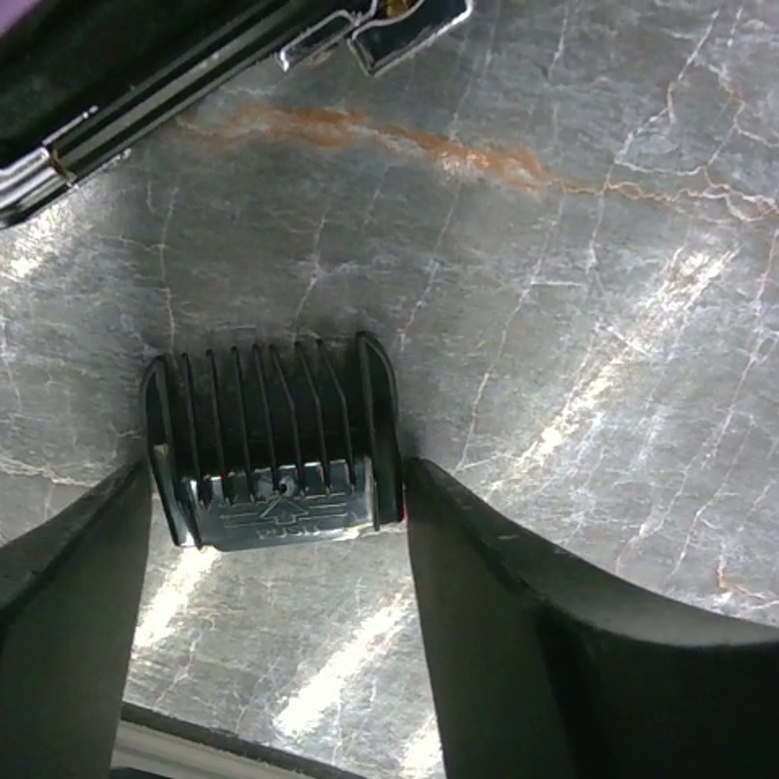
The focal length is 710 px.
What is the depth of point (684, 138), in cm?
11.6
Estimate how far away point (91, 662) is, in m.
0.100
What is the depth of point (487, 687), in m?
0.091
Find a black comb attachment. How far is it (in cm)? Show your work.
Pixel: (273, 450)
Edges: (149, 458), (395, 431)
Span in the image = sqrt((395 - 149)^2 + (458 - 431)^2) = 247 px
True span ≈ 4.8 cm
Depth = focal length * true span / span in the image = 710 * 4.8 / 247 = 13.8 cm
